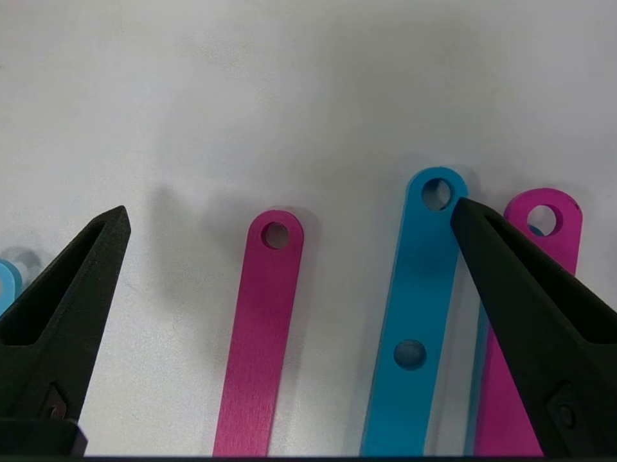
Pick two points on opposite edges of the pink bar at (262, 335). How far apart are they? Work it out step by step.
Physical size ~ 1.8 cm
Endpoints: (232, 330), (286, 339)
Apparent size = sqrt((286 - 232)**2 + (339 - 330)**2) = 55 px
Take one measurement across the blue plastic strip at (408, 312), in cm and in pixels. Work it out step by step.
Physical size ~ 1.8 cm
Endpoints: (386, 308), (445, 319)
Apparent size = sqrt((445 - 386)**2 + (319 - 308)**2) = 60 px
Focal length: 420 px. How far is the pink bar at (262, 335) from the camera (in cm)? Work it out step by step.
Depth = focal length * physical size / apparent size = 420 * 1.8 / 55 = 13.7 cm
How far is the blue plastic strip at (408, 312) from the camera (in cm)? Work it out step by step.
Depth = focal length * physical size / apparent size = 420 * 1.8 / 60 = 12.6 cm
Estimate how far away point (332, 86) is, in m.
0.14
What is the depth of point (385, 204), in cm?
13.8
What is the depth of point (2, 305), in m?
0.15
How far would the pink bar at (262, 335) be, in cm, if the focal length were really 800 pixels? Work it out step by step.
Depth = focal length * physical size / apparent size = 800 * 1.8 / 55 = 26.2 cm
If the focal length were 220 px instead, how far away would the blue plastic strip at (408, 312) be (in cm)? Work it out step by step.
Depth = focal length * physical size / apparent size = 220 * 1.8 / 60 = 6.6 cm
